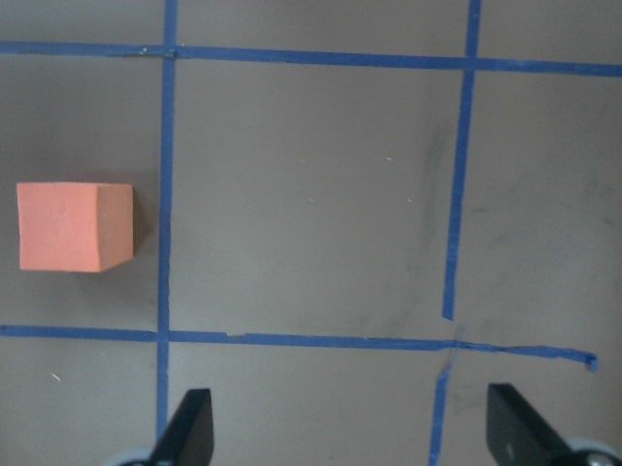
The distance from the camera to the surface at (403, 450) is 41 centimetres.
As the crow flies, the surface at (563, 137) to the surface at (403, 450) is 30 centimetres.
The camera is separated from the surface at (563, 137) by 37 centimetres.
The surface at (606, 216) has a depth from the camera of 38 centimetres.
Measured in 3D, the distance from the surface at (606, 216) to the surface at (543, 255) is 6 centimetres.
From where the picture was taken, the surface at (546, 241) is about 38 centimetres away.
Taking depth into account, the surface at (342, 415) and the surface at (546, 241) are 23 centimetres apart.
